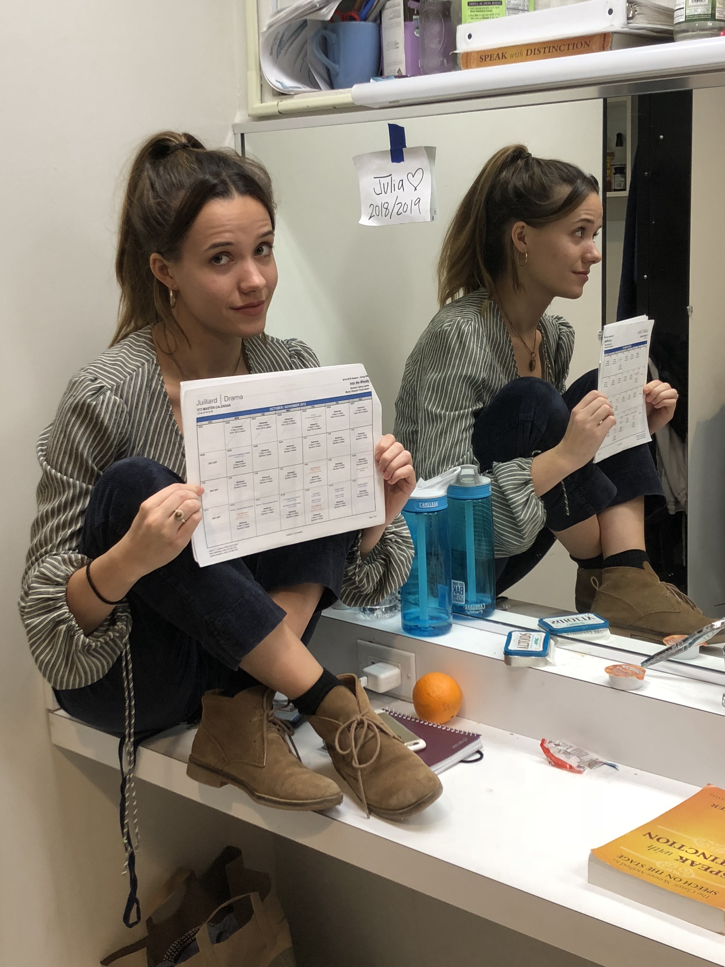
Q1. What distance is the tan suede ankle boot seen at (256, 754) from the camera at? (in m)
A1. ~1.81 m.

Q2. Using depth, how far is the printed calendar page seen at (281, 457) from the blue camelbak water bottle seen at (427, 560)? (in m)
A2. ~0.42 m.

Q3. Report the depth value at the printed calendar page seen at (281, 457). (in m)
A3. ~1.82 m.

Q4. Give me the width of the tan suede ankle boot seen at (256, 754), please. (in m)
A4. ~0.11 m.

Q5. Report the longest visible dimension of the blue camelbak water bottle seen at (427, 560). (in m)
A5. ~0.23 m.

Q6. Not the length, the width: how wide is the printed calendar page seen at (281, 457)? (in m)
A6. ~0.24 m.

